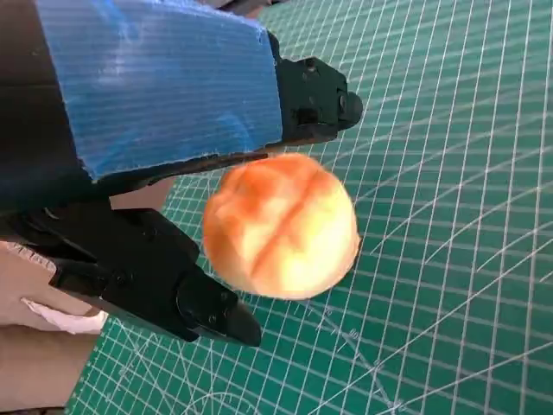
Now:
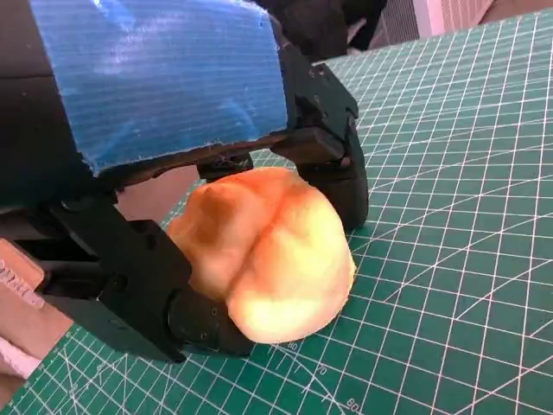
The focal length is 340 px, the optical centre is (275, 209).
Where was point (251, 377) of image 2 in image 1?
[277, 323]
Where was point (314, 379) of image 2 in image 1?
[324, 318]
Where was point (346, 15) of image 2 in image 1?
out of view
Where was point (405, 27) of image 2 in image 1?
out of view
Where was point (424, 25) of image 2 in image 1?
out of view
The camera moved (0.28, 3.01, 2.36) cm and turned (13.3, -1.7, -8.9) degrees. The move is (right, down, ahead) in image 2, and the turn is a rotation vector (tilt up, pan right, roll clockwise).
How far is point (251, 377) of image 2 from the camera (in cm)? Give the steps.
Same point in image 1: (277, 323)
Lens distortion: small
With the camera's turn undone = (277, 323) rotated by (-13.3, 1.7, 8.9) degrees = (262, 419)
Parallax in y = 419 − 377 = 42 px
Pixels from centre = 419 − 209 = 210 px
Depth = (focal length × move down − pixels from centre × move ahead) / parallax = (340 × 3.01 − 210 × 2.36) / 42 = (1023.4 − 495.6) / 42 = 527.8 / 42 = 12.6 cm
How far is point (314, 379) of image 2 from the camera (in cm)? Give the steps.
Same point in image 1: (324, 318)
Lens distortion: small
With the camera's turn undone = (324, 318) rotated by (-13.3, 1.7, 8.9) degrees = (314, 423)
Parallax in y = 423 − 379 = 44 px
Pixels from centre = 423 − 209 = 214 px
Depth = (focal length × move down − pixels from centre × move ahead) / parallax = (340 × 3.01 − 214 × 2.36) / 44 = (1023.4 − 505.04) / 44 = 518.36 / 44 = 11.8 cm
